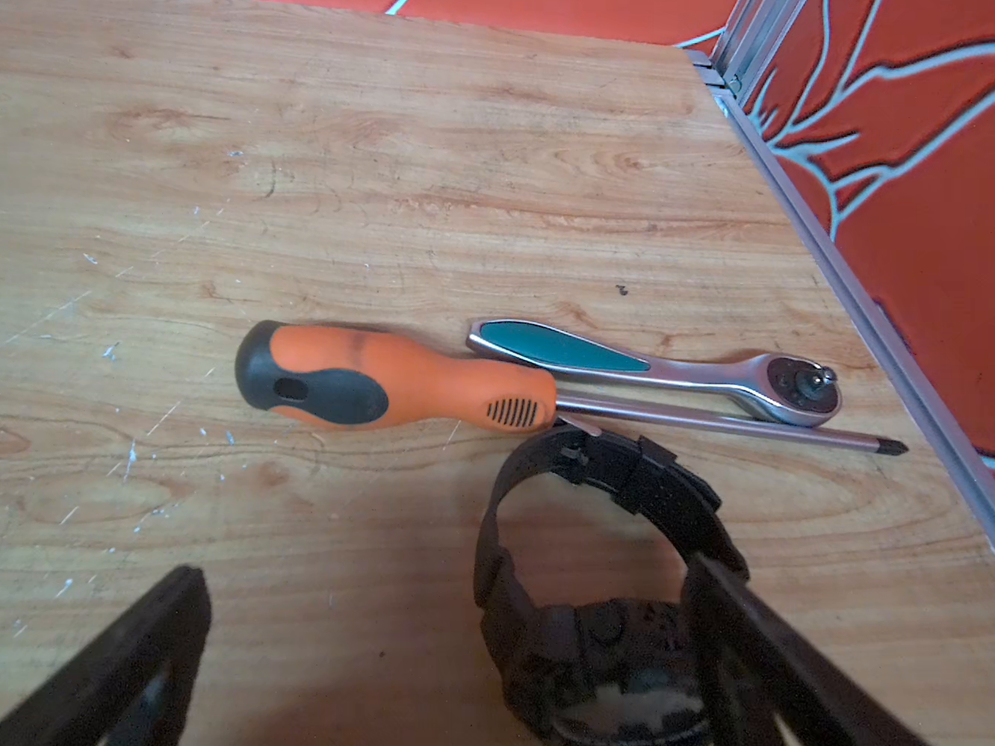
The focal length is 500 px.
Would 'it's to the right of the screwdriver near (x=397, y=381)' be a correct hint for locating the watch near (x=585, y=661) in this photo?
yes

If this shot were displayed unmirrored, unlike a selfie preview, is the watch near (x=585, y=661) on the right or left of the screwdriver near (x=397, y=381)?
right

